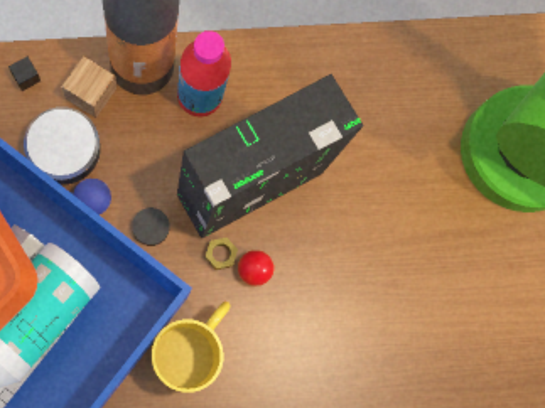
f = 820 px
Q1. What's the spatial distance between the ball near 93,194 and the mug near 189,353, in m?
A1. 0.204

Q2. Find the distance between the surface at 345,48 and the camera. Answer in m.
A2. 1.006

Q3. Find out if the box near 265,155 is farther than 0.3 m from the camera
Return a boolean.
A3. True

